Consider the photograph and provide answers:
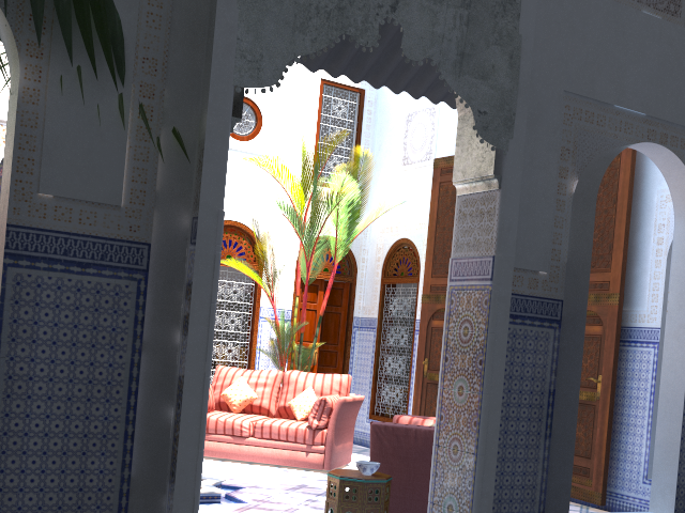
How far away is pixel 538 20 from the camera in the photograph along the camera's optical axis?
399cm

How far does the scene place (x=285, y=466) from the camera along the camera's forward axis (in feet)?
22.1

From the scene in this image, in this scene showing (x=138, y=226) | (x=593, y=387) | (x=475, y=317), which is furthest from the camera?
(x=593, y=387)

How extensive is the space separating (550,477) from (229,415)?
3.49 meters

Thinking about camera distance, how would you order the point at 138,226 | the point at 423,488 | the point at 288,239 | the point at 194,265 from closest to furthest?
the point at 194,265, the point at 138,226, the point at 423,488, the point at 288,239

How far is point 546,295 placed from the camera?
3.97m

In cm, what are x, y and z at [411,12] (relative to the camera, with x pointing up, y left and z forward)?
(84, -24, 334)

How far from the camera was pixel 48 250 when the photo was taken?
117 inches

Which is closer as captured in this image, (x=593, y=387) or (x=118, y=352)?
(x=118, y=352)

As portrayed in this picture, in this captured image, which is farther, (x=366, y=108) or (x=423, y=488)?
(x=366, y=108)

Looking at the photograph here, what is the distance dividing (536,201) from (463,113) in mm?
518

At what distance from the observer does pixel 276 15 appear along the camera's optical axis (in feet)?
10.1

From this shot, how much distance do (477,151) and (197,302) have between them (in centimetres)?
131

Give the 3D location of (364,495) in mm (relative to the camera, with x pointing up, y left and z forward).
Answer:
(-1080, -98, 4154)

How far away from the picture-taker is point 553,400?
3970mm

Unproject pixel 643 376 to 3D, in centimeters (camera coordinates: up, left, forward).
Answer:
(-75, -188, 571)

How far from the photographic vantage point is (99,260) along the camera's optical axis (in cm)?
306

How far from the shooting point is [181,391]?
313 centimetres

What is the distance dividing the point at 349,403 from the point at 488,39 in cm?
374

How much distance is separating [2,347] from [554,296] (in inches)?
88.0

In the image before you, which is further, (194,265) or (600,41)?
(600,41)

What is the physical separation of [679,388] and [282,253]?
4816 millimetres

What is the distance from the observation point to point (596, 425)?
5.86 metres
